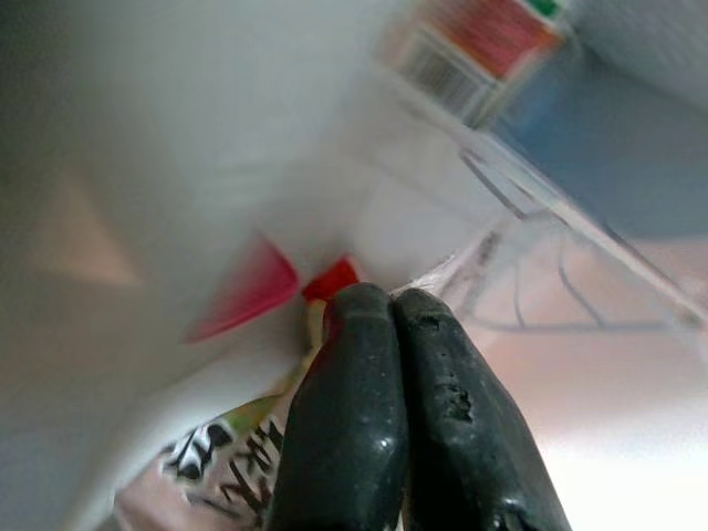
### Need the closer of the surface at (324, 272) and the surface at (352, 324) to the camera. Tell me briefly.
The nearer one is the surface at (352, 324).

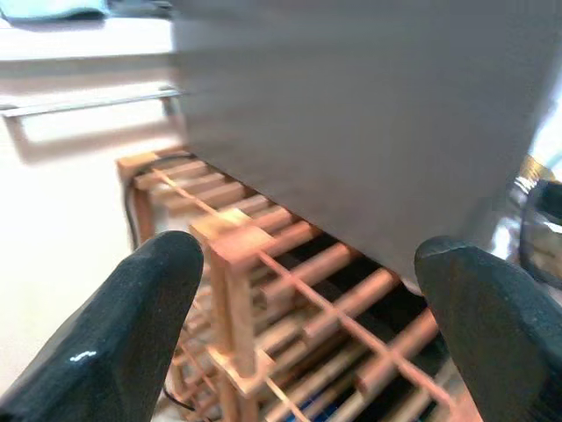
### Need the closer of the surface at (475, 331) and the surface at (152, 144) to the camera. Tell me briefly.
The nearer one is the surface at (475, 331).

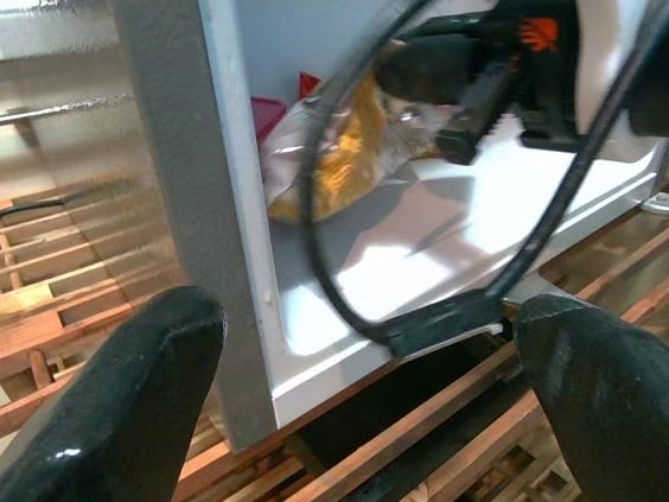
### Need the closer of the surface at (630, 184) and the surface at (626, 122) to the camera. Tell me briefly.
The nearer one is the surface at (626, 122).

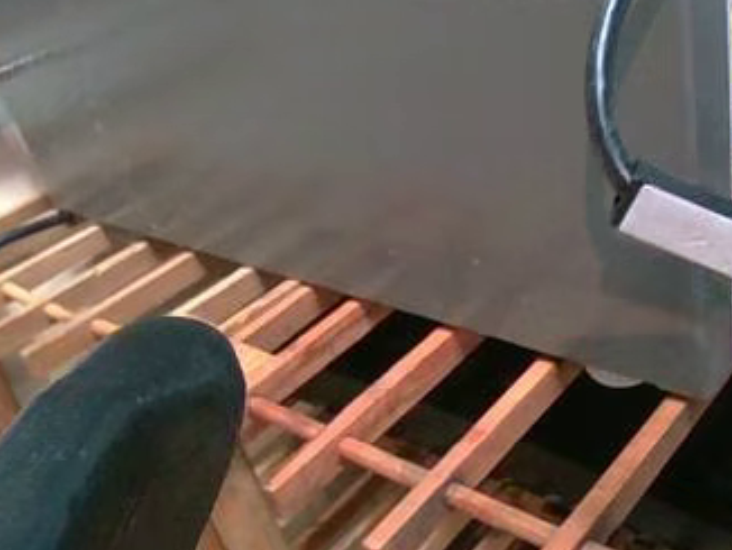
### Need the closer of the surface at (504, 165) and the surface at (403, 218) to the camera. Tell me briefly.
The nearer one is the surface at (504, 165).

